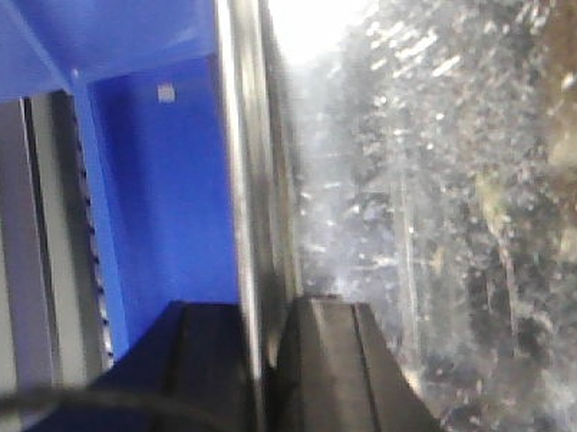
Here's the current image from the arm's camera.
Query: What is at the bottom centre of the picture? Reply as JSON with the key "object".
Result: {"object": "dark gripper fingers"}
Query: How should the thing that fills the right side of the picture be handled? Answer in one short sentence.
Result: Grip it firmly by its rim and avoid scraping its shiny surface any further.
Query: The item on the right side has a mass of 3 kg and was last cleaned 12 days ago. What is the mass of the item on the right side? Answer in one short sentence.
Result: Its mass is 3 kg.
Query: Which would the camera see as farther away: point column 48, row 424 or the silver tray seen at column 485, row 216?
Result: the silver tray seen at column 485, row 216
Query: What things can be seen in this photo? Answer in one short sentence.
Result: There is a scratched silver metal surface with a raised rim, a blue panel, some grey strips and dark gripper fingers.
